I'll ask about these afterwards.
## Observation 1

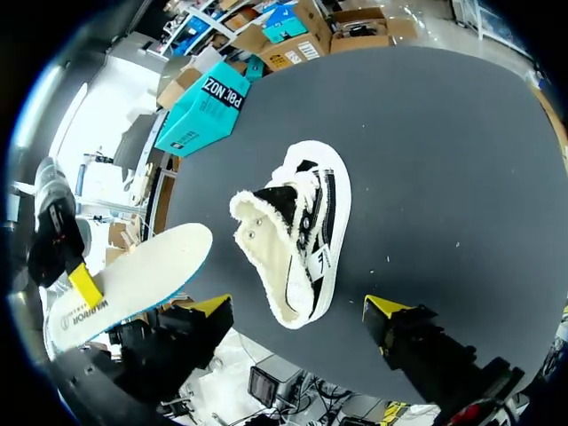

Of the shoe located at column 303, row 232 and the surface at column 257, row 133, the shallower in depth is the shoe located at column 303, row 232.
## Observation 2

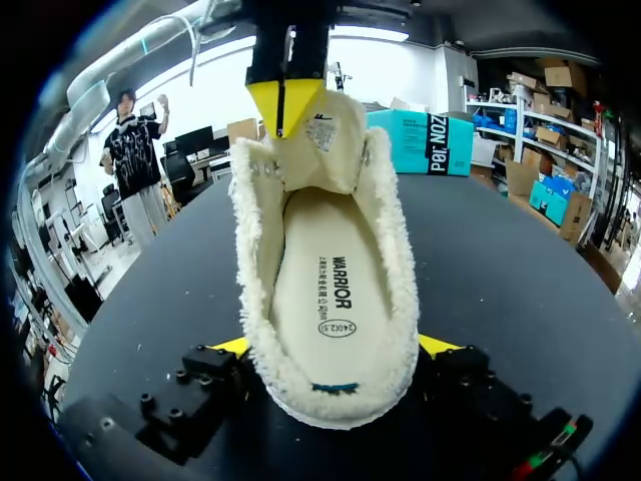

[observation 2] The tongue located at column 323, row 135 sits 11.1 cm from the camera.
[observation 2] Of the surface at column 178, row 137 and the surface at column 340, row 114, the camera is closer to the surface at column 340, row 114.
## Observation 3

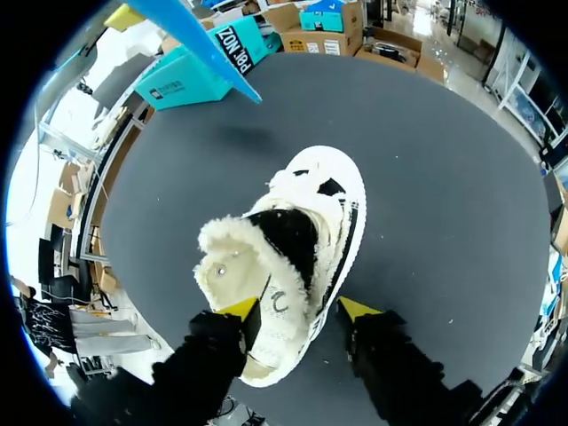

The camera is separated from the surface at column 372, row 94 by 23.9 cm.
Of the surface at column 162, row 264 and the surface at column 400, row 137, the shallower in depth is the surface at column 400, row 137.
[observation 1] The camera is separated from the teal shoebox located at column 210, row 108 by 37.6 cm.
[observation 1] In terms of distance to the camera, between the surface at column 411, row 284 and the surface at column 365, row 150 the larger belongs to the surface at column 365, row 150.
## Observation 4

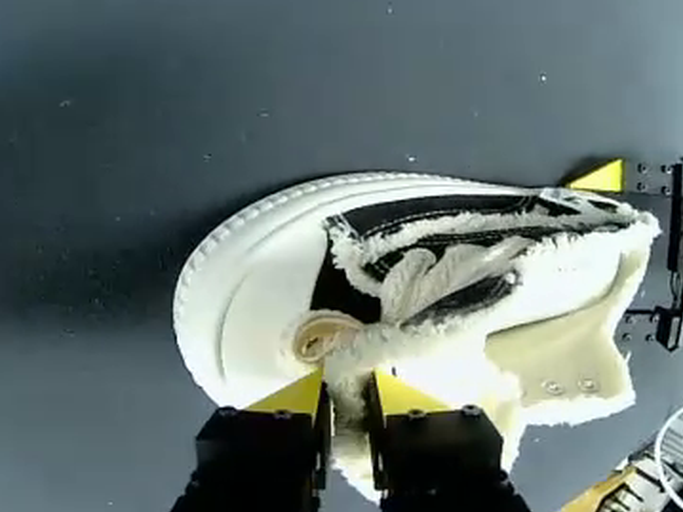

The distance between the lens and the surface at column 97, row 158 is 14.2 cm.
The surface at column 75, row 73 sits 13.0 cm from the camera.
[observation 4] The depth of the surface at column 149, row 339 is 16.4 cm.
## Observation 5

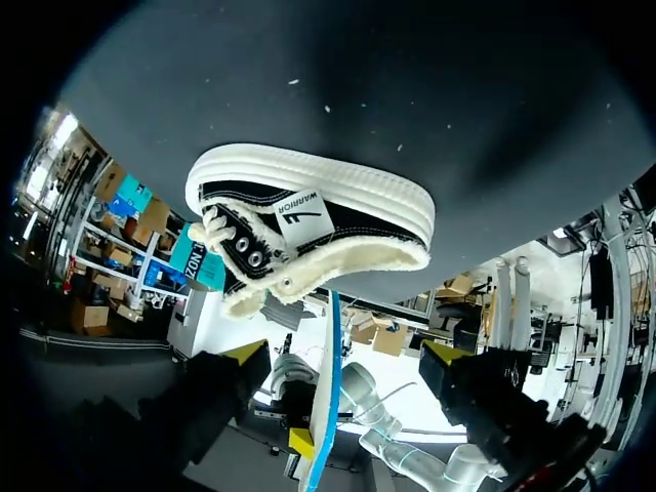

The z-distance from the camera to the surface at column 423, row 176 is 13.3 cm.
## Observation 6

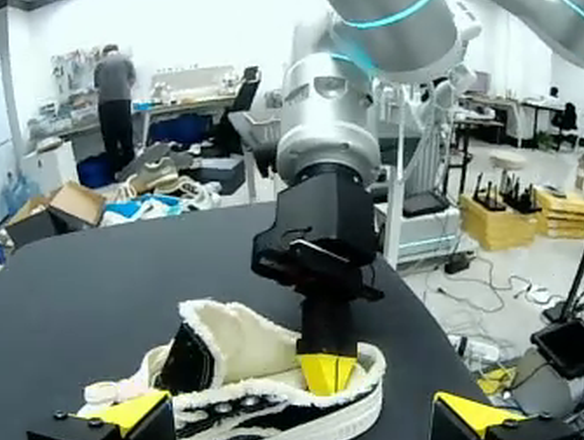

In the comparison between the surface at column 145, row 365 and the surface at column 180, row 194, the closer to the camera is the surface at column 145, row 365.
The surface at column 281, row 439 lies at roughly 23.3 cm from the camera.
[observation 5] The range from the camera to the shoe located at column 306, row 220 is 14.0 cm.
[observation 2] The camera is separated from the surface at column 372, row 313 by 9.8 cm.
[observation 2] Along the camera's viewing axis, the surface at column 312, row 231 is 13.6 cm out.
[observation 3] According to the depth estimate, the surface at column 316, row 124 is 24.2 cm from the camera.
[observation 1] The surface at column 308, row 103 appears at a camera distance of 32.3 cm.
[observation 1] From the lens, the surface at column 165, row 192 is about 116.0 cm away.
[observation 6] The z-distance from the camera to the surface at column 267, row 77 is 452.4 cm.
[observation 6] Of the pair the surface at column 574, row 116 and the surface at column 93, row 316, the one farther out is the surface at column 574, row 116.
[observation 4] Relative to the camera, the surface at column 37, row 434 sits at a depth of 15.1 cm.
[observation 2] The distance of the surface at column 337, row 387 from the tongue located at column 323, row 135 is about 12.7 cm.
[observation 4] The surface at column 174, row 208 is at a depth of 15.7 cm.
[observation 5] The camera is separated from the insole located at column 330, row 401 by 11.9 cm.
